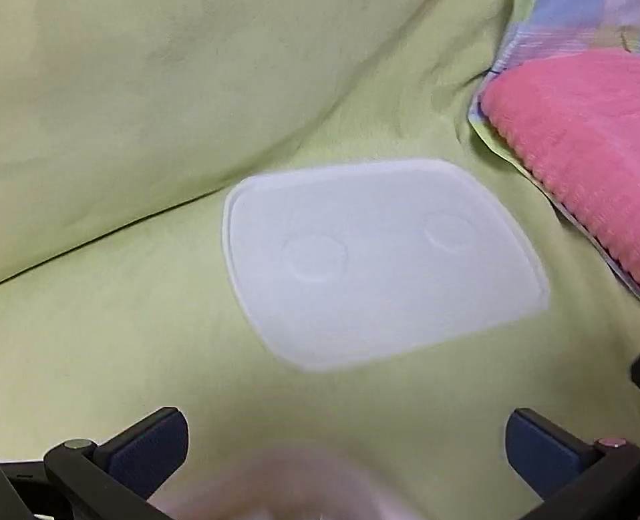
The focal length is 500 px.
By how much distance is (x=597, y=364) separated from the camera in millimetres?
391

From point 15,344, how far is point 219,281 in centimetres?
19.9

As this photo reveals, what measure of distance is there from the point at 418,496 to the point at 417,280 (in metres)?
0.192

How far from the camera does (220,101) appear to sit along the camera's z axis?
1.355ft

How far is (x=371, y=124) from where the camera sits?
55.6 cm

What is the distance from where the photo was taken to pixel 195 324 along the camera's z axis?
0.398 metres

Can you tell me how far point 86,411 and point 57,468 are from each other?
0.305 m

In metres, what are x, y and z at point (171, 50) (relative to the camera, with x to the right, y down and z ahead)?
(-0.118, -0.165, 0.353)

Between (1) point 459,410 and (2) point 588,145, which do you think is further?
(2) point 588,145

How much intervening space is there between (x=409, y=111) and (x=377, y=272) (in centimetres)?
23.3

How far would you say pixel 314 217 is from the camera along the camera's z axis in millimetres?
475

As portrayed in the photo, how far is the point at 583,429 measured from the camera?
35.1cm

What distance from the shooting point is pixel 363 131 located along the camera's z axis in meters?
0.554

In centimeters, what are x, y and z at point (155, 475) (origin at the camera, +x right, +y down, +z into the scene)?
(-4.2, 5.4, 11.2)

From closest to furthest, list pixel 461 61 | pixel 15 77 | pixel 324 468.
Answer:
1. pixel 324 468
2. pixel 15 77
3. pixel 461 61

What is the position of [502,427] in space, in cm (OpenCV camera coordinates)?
(14.1, 13.0, 35.0)

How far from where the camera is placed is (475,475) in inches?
12.75

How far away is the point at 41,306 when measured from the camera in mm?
401

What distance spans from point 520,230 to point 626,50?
397 mm

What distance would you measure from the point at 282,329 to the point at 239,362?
44mm

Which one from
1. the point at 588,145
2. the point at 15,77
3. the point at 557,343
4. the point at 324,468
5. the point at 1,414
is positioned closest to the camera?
the point at 324,468

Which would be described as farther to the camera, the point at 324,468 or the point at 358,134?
the point at 358,134
